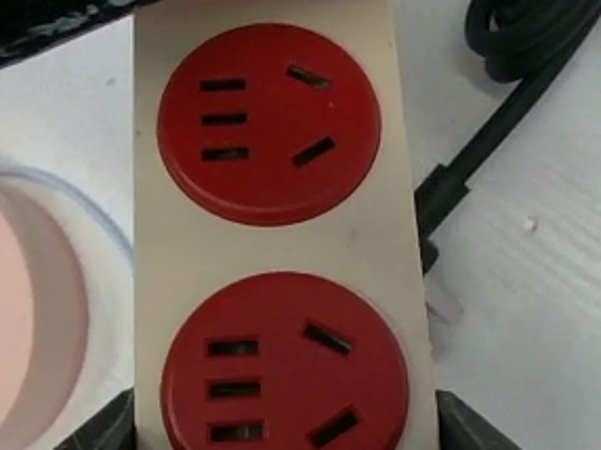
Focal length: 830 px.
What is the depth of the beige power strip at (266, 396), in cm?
12.4
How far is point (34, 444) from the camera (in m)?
0.277
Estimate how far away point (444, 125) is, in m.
0.241
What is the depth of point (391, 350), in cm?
12.1
